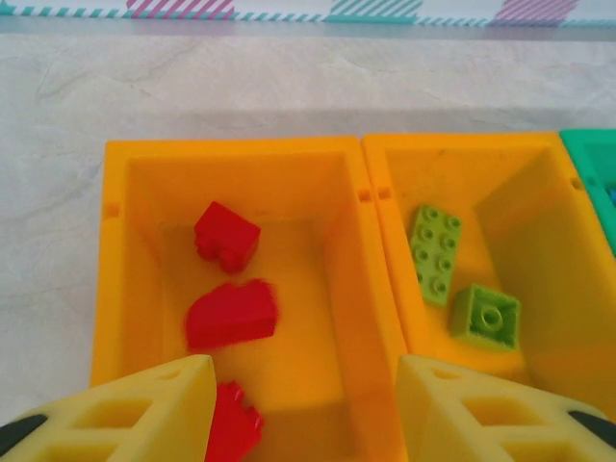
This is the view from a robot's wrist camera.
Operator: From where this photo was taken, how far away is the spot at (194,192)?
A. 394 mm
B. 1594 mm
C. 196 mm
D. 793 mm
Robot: C. 196 mm
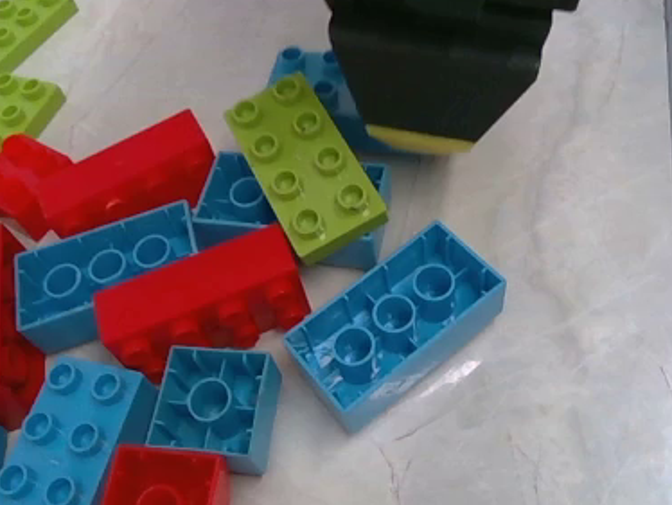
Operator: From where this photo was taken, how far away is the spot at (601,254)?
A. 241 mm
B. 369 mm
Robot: A. 241 mm
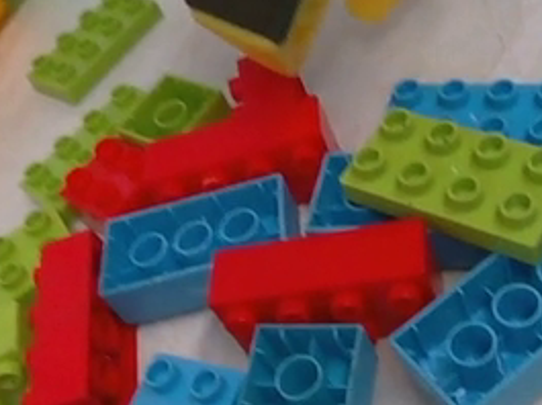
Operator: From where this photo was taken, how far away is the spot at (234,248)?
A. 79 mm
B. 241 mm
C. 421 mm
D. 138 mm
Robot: B. 241 mm
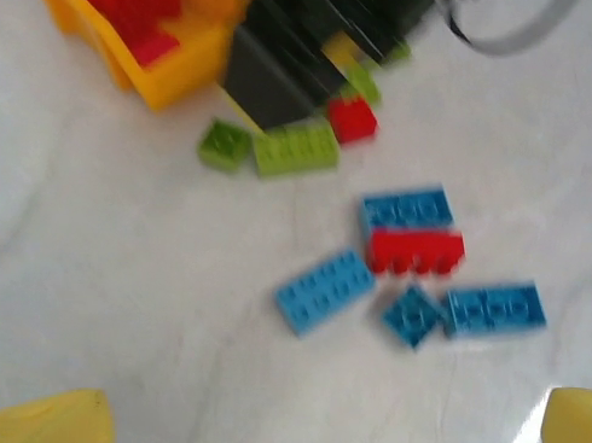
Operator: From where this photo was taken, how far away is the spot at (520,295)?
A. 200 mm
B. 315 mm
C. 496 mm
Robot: B. 315 mm
